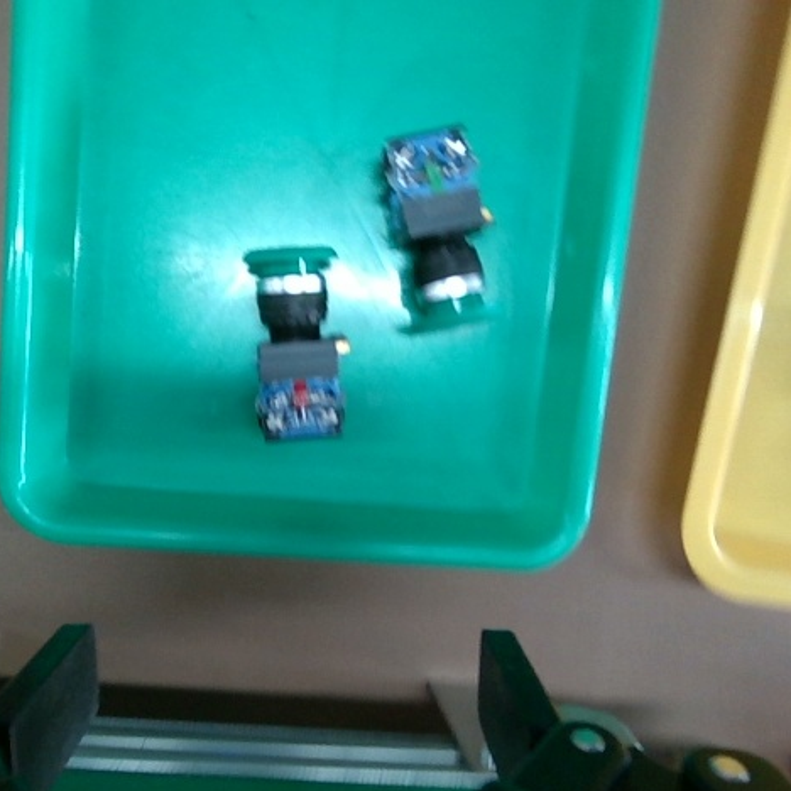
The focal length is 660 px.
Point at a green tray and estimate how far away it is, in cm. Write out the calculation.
Position in the image: (195, 134)
Endpoints: (6, 261), (619, 285)
Size in pixels = √((619 − 6)² + (285 − 261)²) = 613 px
True size ≈ 25.2 cm
Distance = focal length × true size ÷ size in pixels = 660 × 25.2 ÷ 613 = 27.1 cm
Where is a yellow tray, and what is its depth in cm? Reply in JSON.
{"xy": [778, 523], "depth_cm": 32.0}
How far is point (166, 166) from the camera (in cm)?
28.0
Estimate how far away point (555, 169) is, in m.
0.293
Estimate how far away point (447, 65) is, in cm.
28.4
